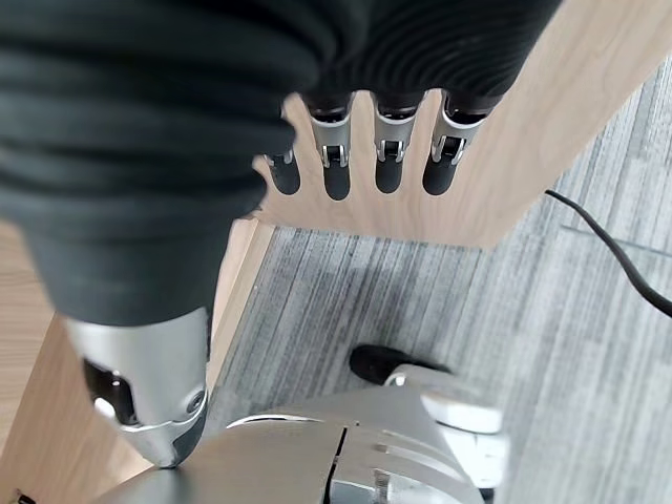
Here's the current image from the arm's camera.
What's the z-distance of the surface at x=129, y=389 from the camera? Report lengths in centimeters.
6.7 centimeters
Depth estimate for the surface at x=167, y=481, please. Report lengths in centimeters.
9.1 centimeters
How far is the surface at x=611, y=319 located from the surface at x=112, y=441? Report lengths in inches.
34.9 inches
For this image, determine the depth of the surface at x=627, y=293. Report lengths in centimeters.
53.8 centimeters
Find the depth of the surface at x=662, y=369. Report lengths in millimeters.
504 millimeters
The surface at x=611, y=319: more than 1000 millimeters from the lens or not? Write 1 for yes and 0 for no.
0
